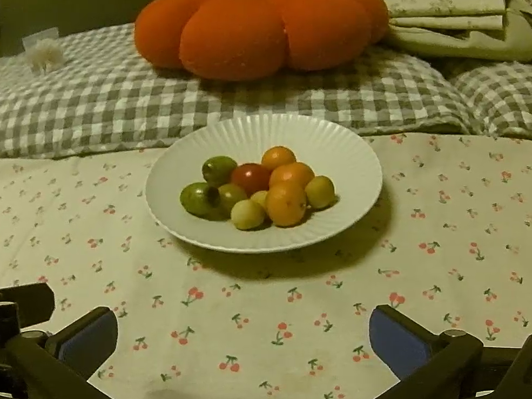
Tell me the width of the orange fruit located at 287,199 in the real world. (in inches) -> About 1.3 inches.
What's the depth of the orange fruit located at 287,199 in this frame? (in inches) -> About 12.4 inches.
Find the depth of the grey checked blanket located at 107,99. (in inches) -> About 19.5 inches.
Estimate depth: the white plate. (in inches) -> About 15.2 inches.
